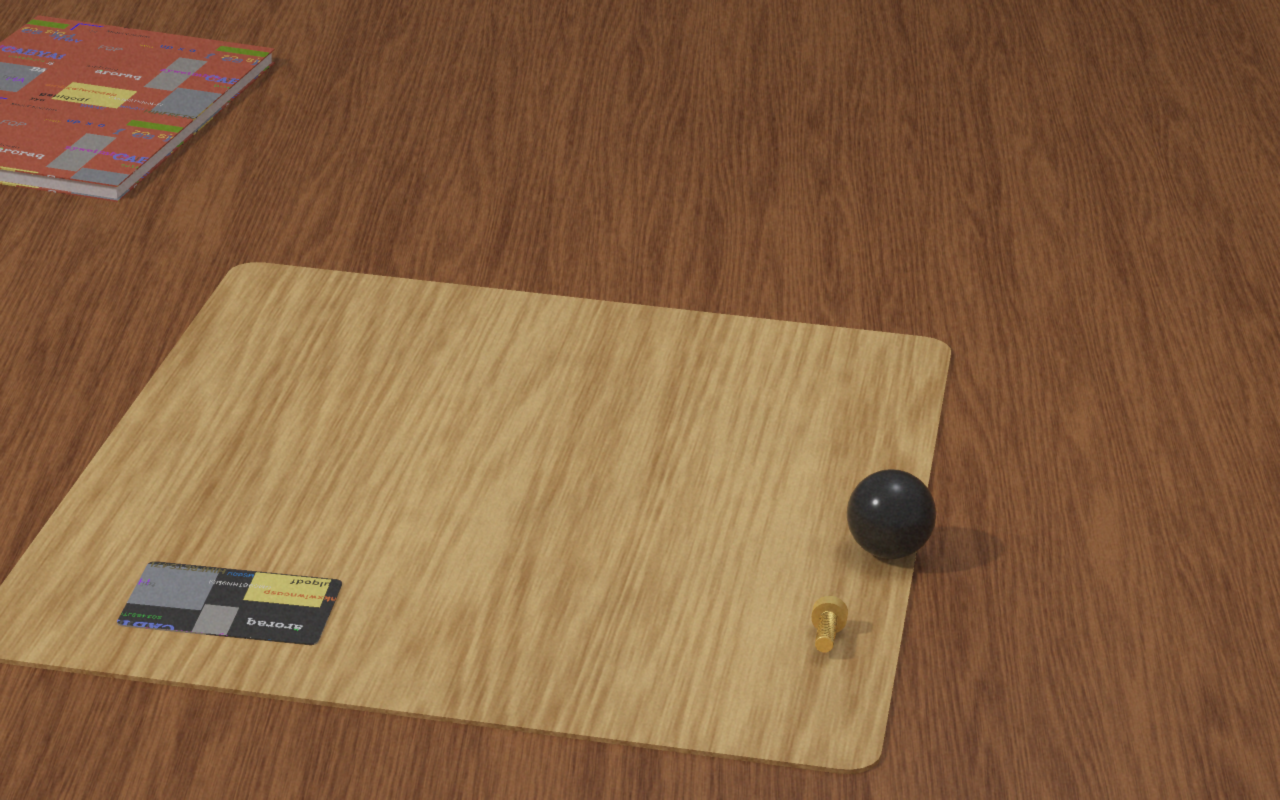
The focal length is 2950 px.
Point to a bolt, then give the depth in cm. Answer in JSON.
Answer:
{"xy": [828, 621], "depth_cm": 124.2}

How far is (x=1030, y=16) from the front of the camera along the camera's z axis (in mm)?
1984

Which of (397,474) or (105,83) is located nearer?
(397,474)

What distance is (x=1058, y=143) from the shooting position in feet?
5.838

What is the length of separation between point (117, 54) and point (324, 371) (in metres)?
0.442

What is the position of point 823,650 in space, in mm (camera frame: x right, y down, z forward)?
(77, 105, 1234)

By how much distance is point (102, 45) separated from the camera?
1.828 meters

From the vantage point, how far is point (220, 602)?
125.5cm

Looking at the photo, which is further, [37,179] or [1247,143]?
[1247,143]

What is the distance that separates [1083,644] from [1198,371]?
0.946 feet

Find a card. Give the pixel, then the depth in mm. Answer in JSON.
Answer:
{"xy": [231, 603], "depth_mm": 1254}

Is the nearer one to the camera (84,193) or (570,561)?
(570,561)

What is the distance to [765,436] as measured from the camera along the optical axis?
55.73 inches

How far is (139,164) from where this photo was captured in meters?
1.661

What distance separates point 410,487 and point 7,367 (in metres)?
0.234

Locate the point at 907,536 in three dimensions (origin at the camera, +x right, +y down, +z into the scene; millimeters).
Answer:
(117, 60, 1294)

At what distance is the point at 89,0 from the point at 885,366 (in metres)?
0.699

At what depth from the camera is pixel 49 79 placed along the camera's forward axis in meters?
1.772

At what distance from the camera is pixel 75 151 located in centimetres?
167.4
